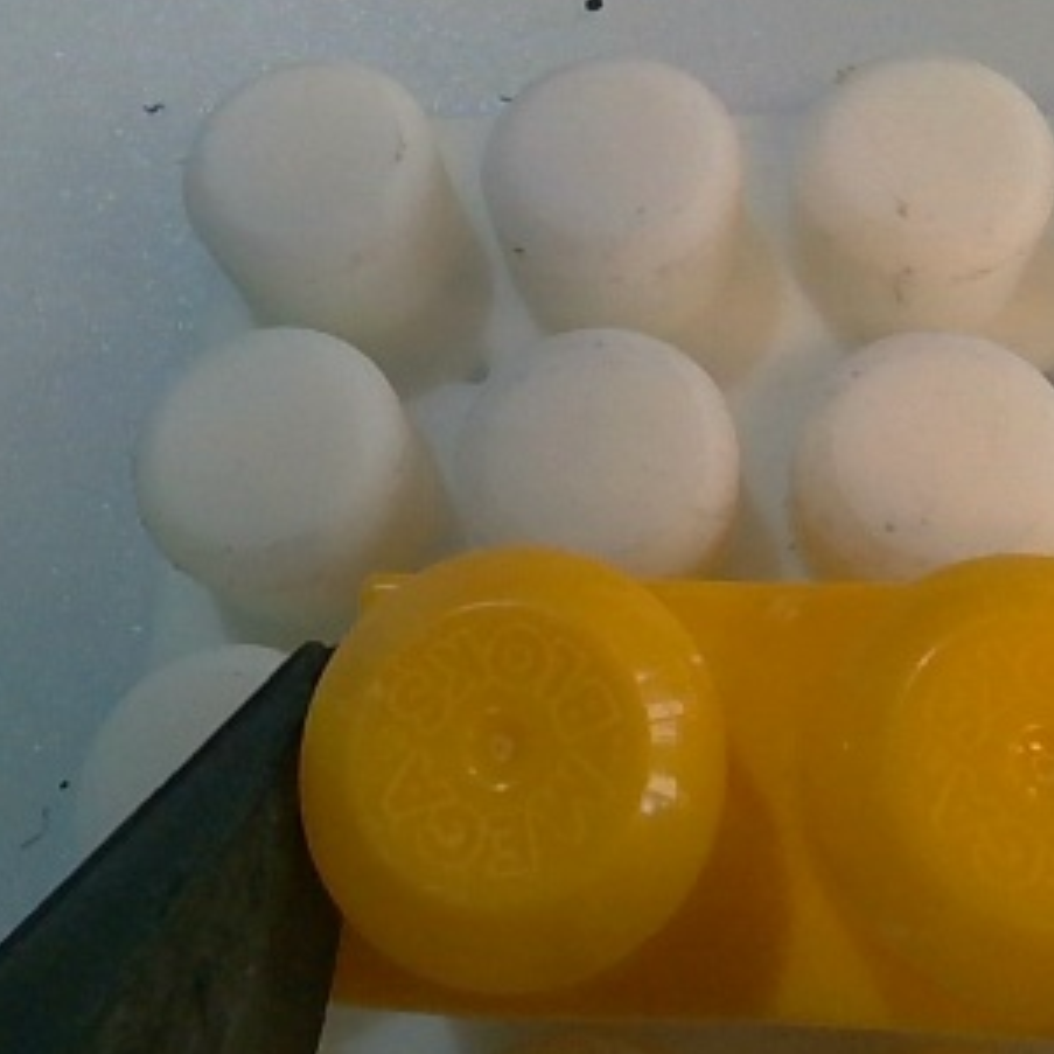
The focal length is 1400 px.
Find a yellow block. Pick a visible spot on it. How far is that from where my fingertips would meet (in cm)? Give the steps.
Where the fingertips would meet: at (757, 709), depth: about 10.2 cm
Yellow block: at (957, 800), depth: about 7.7 cm
Ahead = object depth - fingertip depth = 7.7 - 10.2 = -2.5 cm
Right of the fingertips: about 0.9 cm
Down from the fingertips: about 0.0 cm
Straight-line distance = sqrt(ahead^2 + right^2 + down^2) = sqrt((-2.5)^2 + 0.9^2 + 0.0^2) = 2.7 cm
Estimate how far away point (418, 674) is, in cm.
8.2
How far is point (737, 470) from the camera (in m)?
0.125
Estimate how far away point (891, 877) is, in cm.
7.8
